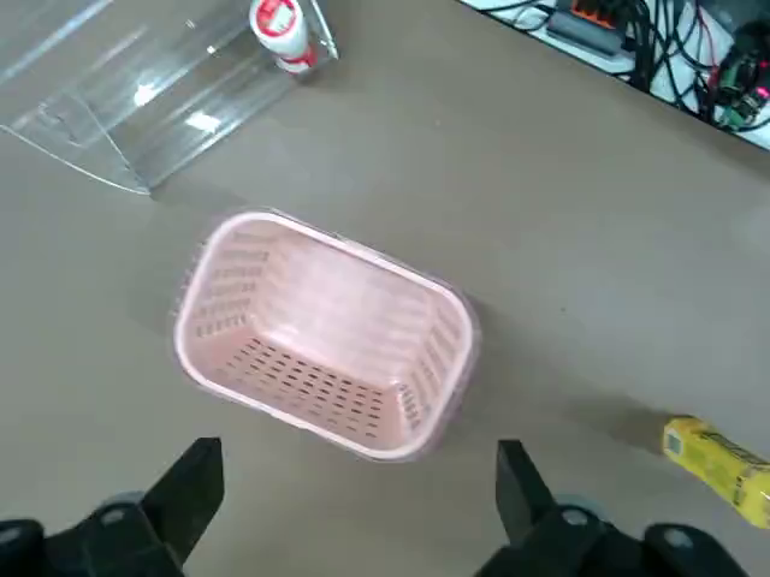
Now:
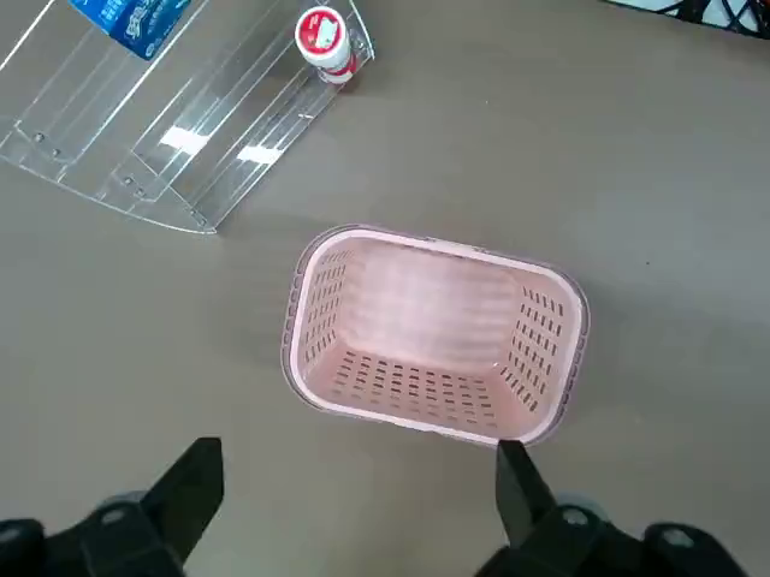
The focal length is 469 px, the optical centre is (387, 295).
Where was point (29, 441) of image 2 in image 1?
out of view
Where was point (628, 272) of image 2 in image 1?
[543, 315]
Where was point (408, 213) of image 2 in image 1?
[342, 214]
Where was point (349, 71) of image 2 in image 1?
[304, 62]
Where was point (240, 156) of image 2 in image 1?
[186, 122]
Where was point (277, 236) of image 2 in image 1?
[208, 209]
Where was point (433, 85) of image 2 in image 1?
[390, 96]
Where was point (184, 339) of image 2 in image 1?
[92, 294]
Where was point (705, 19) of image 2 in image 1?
[653, 91]
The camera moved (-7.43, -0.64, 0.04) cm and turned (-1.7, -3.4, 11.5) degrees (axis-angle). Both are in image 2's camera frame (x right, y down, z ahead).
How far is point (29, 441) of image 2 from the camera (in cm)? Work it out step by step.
Match in image 1: out of view, so can't triangulate
Depth ≈ 70.2 cm
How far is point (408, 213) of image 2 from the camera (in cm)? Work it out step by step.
Match in image 1: (342, 214)
Lens distortion: small
Corrected for the turn = (342, 214) rotated by (1.7, 3.4, -11.5) degrees = (353, 208)
Shift in x = 353 − 408 = -55 px
Pixels from centre = 353 − 387 = -34 px
Depth = (focal length × move right − pixels from centre × move ahead) / shift = (469 × (-7.43) − (-34) × 0.04) / (-55) = (-3484.67 − (-1.36)) / (-55) = -3483.31 / (-55) = 63.3 cm
